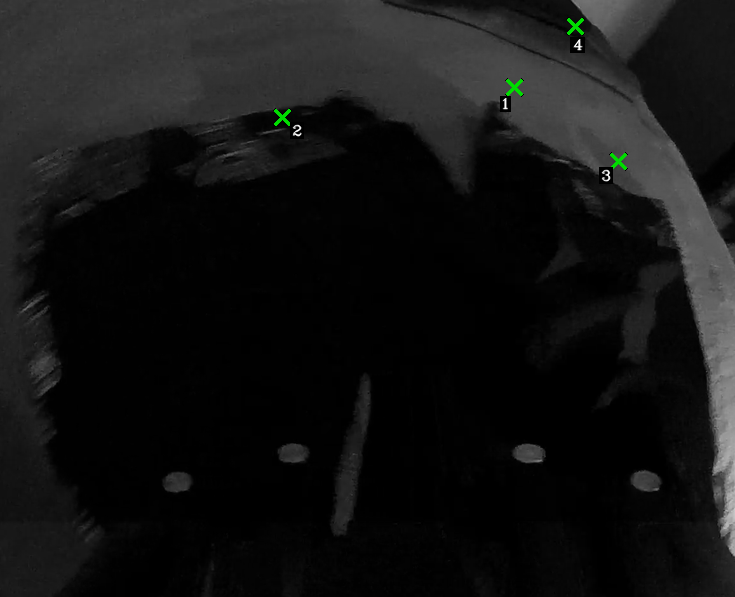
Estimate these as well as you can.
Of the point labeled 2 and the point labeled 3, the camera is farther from the point labeled 3.
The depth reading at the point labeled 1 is 42.3 cm.
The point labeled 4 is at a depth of 49.6 cm.
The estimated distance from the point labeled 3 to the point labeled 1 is 17.7 cm.
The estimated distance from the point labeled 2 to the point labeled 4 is 59.3 cm.
